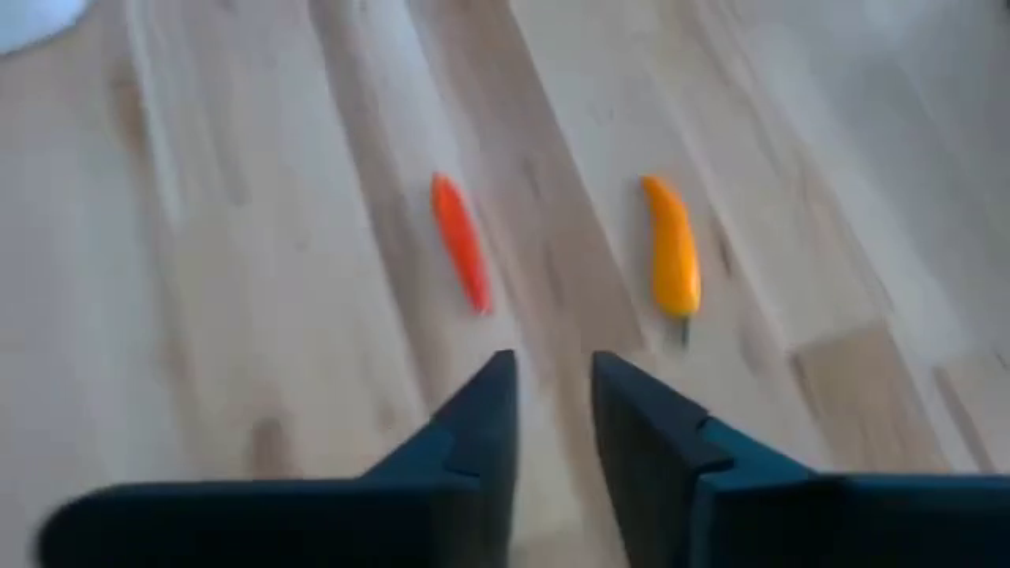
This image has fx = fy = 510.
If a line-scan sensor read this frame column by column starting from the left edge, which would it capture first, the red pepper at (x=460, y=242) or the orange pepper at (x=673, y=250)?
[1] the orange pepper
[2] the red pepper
[2]
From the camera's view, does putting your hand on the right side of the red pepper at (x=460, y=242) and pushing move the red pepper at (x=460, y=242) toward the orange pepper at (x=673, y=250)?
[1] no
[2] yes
[1]
